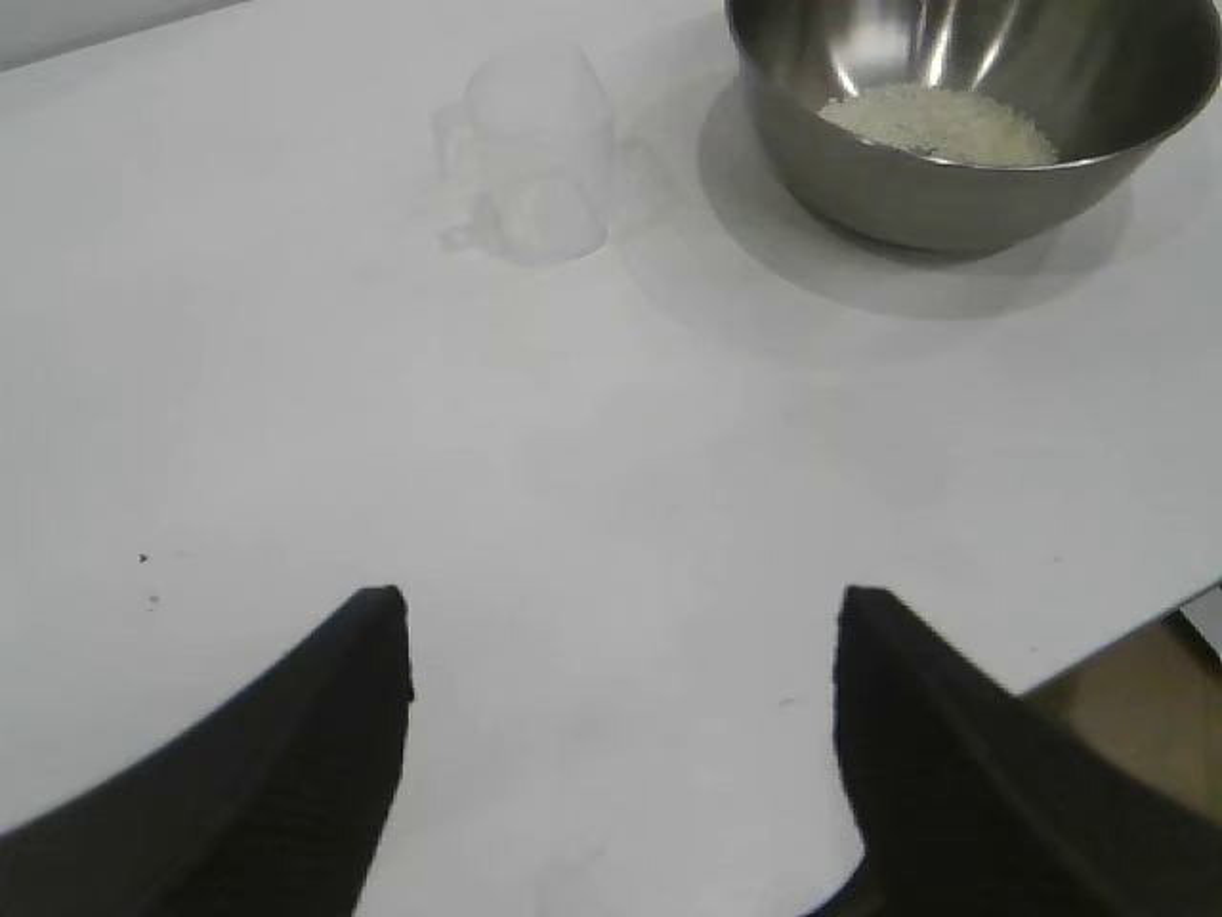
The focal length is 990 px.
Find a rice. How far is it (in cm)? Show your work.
Location: (951, 125)
Edge pixels: (824, 108), (1045, 138)
Apparent size = sqrt((1045 - 824)^2 + (138 - 108)^2) = 223 px
Real size: about 11.2 cm
Distance = focal length * real size / apparent size = 990 * 11.2 / 223 = 49.7 cm
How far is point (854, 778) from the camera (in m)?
0.115
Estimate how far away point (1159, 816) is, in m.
0.075
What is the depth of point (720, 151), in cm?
50.6
